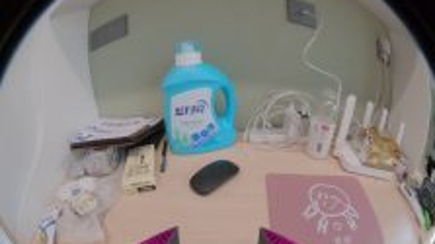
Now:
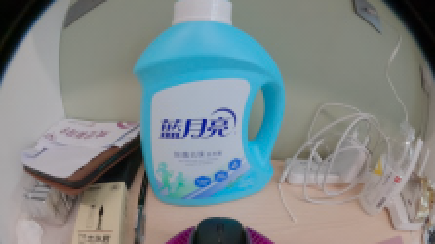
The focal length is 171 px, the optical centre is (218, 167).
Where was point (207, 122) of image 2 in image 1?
[195, 106]
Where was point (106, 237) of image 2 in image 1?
[146, 165]
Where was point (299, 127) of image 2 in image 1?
[255, 109]
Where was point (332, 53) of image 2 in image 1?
[269, 58]
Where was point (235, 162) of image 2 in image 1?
[210, 126]
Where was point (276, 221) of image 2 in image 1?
[238, 158]
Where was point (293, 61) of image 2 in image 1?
[244, 70]
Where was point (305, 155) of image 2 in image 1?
[260, 124]
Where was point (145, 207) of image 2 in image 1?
[166, 156]
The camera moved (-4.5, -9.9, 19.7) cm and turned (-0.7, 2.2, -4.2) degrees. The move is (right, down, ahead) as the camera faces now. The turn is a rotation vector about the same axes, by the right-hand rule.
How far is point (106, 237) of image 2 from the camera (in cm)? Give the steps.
In image 1: (146, 165)
Lens distortion: too large to triangulate
Estimated depth ≈ 14.7 cm
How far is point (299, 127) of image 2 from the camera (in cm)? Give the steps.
In image 1: (255, 109)
Lens distortion: too large to triangulate
Estimated depth ≈ 28.1 cm
